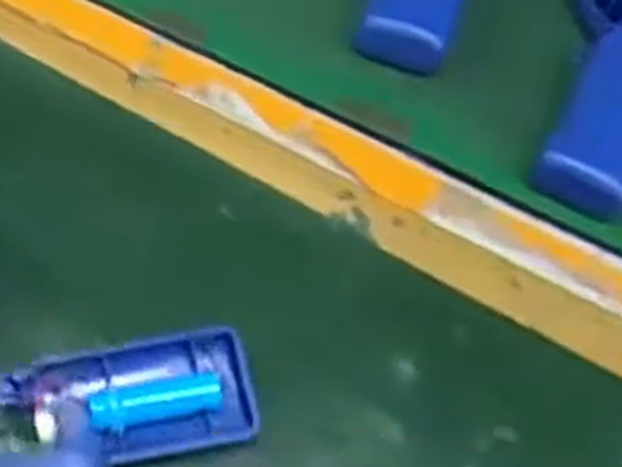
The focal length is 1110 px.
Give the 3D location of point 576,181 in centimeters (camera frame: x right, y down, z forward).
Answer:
(11.5, -2.2, 49.7)

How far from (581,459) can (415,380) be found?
0.071 metres

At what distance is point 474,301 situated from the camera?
0.467 m

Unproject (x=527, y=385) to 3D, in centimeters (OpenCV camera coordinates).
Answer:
(8.7, 6.2, 45.8)

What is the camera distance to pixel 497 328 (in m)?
0.465

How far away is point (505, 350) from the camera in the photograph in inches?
18.22

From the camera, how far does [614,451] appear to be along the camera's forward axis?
1.470ft

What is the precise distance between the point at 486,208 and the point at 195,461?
0.176m

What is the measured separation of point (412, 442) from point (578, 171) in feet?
0.475

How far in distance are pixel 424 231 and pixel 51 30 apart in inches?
7.69

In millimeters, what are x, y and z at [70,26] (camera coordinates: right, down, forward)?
(-113, -98, 516)

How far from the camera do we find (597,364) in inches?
18.35

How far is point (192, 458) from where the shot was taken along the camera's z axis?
0.412 m

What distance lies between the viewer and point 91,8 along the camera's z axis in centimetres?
52.6

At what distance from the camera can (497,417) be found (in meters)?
0.451

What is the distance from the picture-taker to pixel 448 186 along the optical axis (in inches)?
19.66

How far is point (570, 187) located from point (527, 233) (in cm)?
2.7
